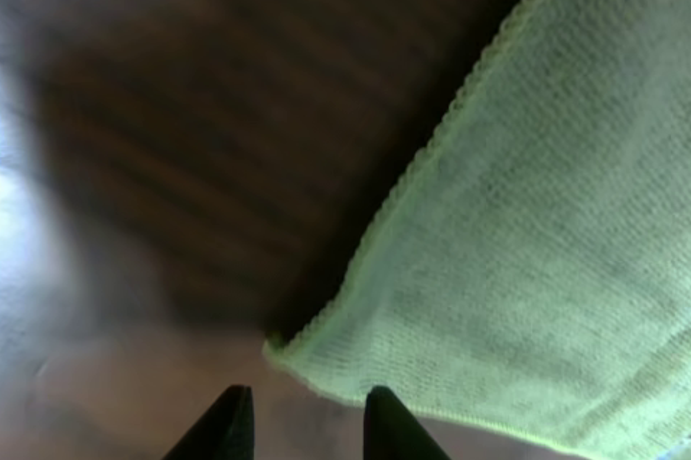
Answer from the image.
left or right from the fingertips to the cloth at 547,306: right
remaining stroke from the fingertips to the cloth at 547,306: 2.1 inches
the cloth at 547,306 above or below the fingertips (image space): above
